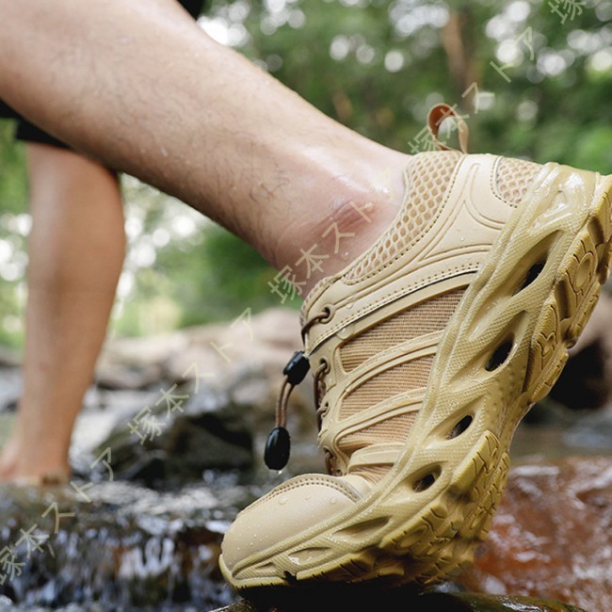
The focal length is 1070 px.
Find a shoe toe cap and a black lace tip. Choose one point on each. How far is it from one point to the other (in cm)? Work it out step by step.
Shoe toe cap: at (285, 515), depth ~ 53.5 cm
Black lace tip: at (277, 448), depth ~ 56.9 cm
Difference across the image ~ 2.9 cm
Depth difference = 56.9 - 53.5 = 3.4 cm
Distance = sqrt(difference across the image**2 + depth difference**2) = sqrt(2.9**2 + 3.4**2) = 4.5 cm
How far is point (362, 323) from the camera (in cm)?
55.8
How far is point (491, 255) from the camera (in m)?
0.539
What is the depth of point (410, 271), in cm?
55.2
